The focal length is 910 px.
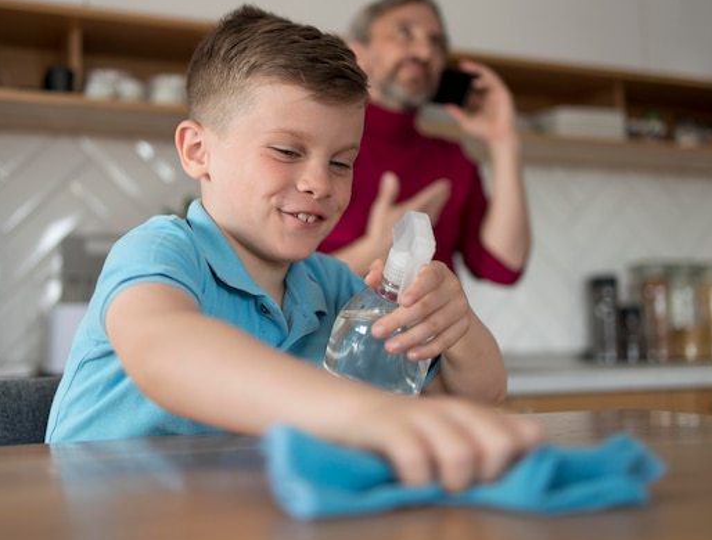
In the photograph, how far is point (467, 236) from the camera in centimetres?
215

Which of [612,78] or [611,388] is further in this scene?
[612,78]

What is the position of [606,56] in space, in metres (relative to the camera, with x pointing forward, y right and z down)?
(2.69, 0.75, -0.64)

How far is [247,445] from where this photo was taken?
1.98 ft

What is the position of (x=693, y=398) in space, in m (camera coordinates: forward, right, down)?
(2.31, 0.87, 0.33)

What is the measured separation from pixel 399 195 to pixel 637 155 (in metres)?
1.15

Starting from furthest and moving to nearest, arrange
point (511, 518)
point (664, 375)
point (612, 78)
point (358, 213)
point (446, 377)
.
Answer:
1. point (612, 78)
2. point (664, 375)
3. point (358, 213)
4. point (446, 377)
5. point (511, 518)

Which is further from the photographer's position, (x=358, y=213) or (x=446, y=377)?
(x=358, y=213)

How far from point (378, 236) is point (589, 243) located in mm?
1429

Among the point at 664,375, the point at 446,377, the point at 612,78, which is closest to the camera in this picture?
the point at 446,377

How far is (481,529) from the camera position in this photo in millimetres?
349

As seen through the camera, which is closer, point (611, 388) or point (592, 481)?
point (592, 481)

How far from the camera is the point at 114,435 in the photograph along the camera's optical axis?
2.65 ft

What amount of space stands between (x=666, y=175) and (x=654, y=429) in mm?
2557

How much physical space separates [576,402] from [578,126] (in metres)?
0.86

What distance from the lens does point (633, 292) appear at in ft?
9.66

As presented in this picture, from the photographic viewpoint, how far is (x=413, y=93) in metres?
2.01

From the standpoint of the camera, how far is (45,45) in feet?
7.68

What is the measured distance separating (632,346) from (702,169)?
0.80 meters

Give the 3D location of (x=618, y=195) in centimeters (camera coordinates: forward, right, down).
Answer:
(298, 87, -25)

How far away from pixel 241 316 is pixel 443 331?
208 millimetres

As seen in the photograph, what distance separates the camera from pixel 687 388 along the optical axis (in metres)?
2.31

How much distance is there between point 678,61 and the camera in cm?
279
